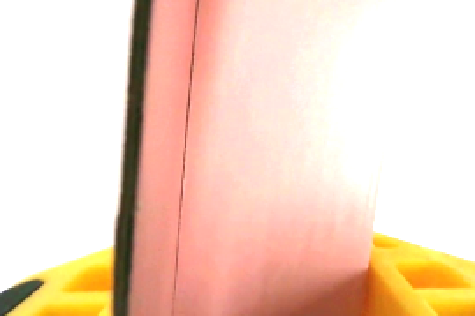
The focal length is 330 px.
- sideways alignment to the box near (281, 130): 2 millimetres right
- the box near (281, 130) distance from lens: 58 millimetres
